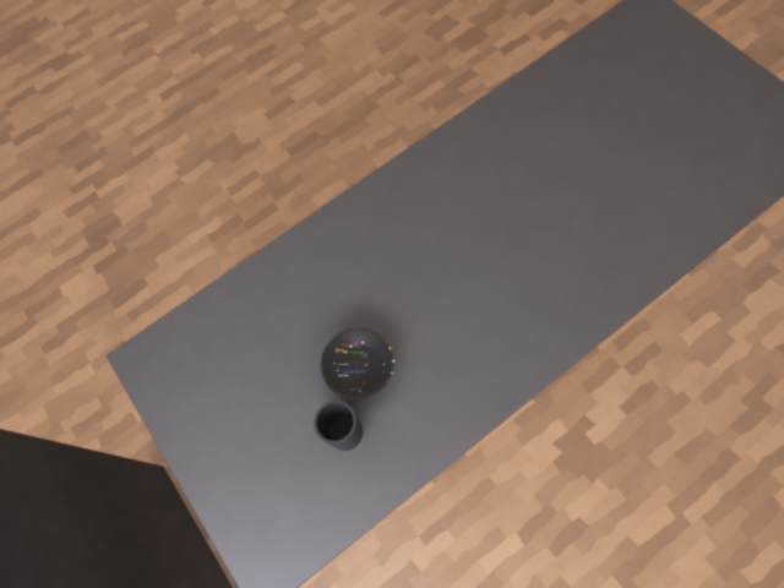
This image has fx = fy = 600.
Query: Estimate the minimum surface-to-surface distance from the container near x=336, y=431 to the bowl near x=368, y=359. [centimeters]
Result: approx. 1.9 cm
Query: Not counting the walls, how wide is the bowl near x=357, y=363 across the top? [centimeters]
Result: approx. 12.5 cm
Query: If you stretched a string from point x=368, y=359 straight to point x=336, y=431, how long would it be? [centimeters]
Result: approx. 13.8 cm
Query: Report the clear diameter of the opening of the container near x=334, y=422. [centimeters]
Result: approx. 5.8 cm
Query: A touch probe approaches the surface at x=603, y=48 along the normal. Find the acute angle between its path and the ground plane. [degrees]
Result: approx. 90°
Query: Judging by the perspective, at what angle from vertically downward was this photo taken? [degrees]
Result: approx. 22°
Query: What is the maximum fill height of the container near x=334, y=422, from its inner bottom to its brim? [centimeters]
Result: approx. 9.9 cm
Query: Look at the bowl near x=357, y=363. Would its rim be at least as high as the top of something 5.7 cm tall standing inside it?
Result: no
